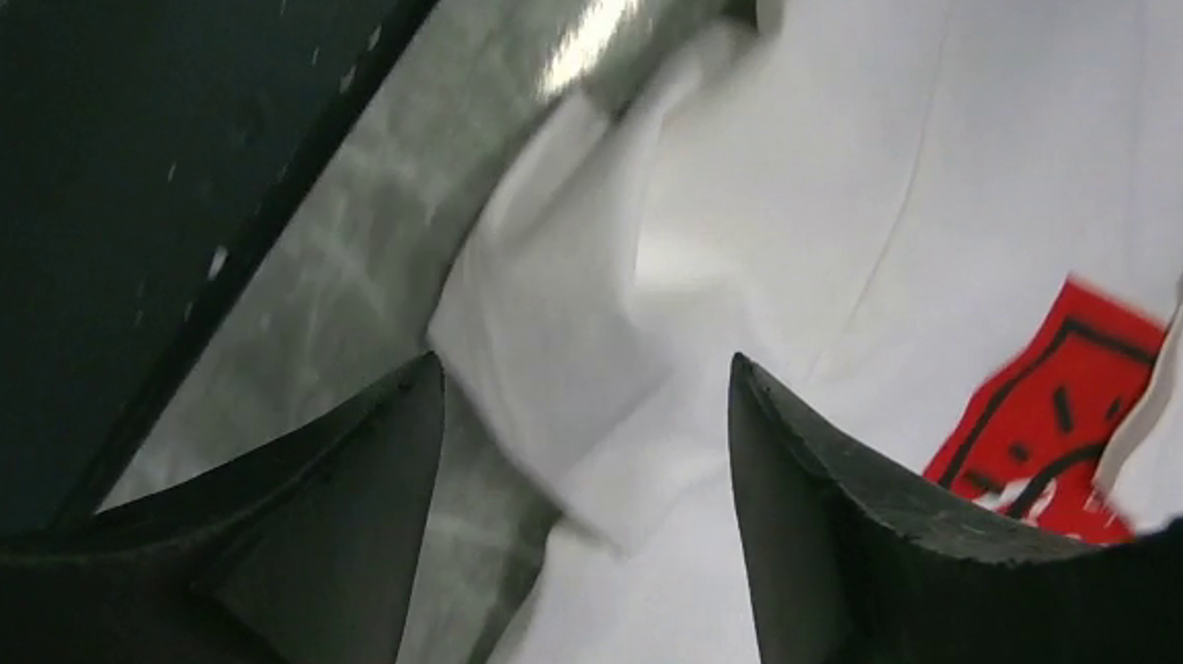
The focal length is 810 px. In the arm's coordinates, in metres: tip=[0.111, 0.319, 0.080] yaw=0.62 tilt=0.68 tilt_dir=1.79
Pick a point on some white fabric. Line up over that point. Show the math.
White fabric: at (985, 101)
Spot straight below the gripper: (518, 285)
Error right in the image ≈ 0.140 m
Error up in the image ≈ 0.045 m
Image right, in the arm's axes = (cos(yaw), sin(yaw)) = (cos(0.62), sin(0.62)) = (0.814, 0.581)
Image up, in the arm's axes = (-sin(yaw), cos(yaw)) = (-0.581, 0.814)
Move = error right × image right + error up × image up = 0.140 × (0.814, 0.581) + 0.045 × (-0.581, 0.814) = (0.088, 0.118) m
New position = tip + move = (0.111, 0.319) + (0.088, 0.118) = (0.199, 0.437) m
Length of the move = √(0.088² + 0.118²) = 0.147 m
Already lined up (within 0.02 m)? 0.147 ≥ 0.02, so no
